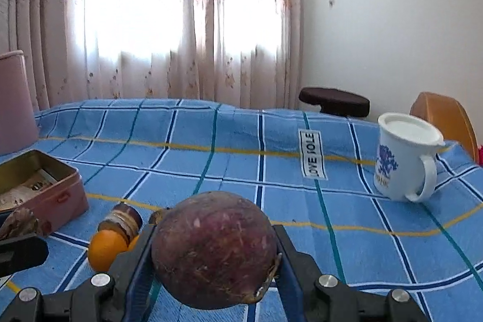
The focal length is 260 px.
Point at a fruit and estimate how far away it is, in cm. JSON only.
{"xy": [214, 256], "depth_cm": 8.2}
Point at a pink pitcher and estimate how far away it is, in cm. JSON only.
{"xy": [5, 110], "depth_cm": 40.3}
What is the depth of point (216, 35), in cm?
152.0
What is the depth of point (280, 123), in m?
0.401
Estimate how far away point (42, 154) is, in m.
0.309
